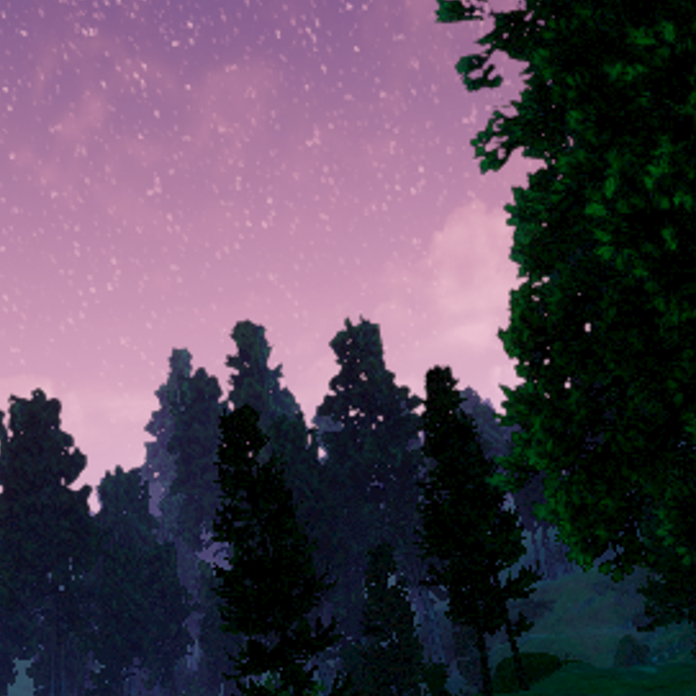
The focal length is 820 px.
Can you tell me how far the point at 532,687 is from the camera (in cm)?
4857

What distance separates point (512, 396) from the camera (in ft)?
30.5

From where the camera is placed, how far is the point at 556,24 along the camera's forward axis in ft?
29.0

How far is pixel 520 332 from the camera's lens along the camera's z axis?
24.9 ft

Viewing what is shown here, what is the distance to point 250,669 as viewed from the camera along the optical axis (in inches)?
1437

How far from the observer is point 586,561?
9.08m

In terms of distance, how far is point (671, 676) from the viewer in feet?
142
